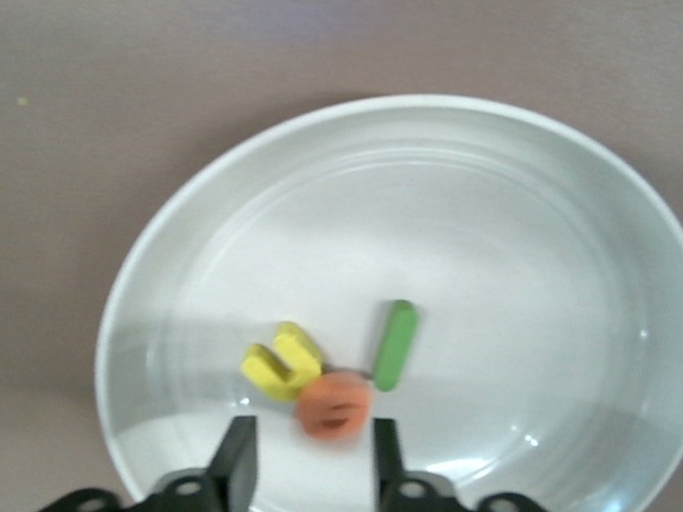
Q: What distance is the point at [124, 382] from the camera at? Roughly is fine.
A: That's 17 cm.
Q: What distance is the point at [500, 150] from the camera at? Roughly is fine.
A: That's 15 cm.
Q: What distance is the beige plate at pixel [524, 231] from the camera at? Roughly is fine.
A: That's 17 cm.
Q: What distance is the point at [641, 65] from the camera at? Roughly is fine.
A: That's 16 cm.
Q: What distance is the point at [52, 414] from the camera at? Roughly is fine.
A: That's 20 cm.
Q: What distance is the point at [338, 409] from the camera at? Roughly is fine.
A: That's 18 cm.
